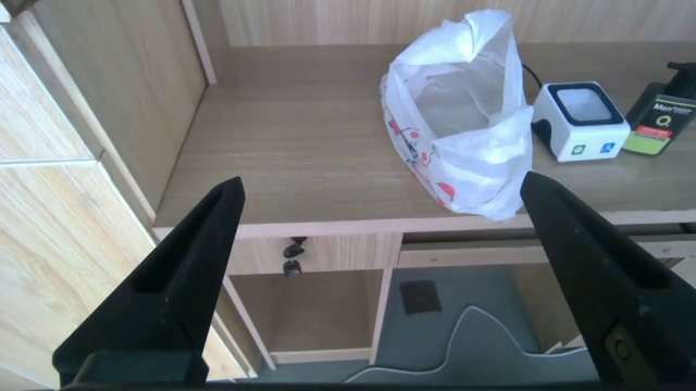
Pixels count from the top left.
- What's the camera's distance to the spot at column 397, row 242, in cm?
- Around 49.5 cm.
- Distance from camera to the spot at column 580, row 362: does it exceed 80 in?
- No
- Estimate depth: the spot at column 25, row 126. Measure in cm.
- Maybe 30.7 cm.
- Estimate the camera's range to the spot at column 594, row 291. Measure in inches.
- About 3.5 in.
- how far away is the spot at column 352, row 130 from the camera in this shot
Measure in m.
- 0.537 m.
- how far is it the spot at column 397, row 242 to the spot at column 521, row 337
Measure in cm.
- Straight line: 74.6 cm.
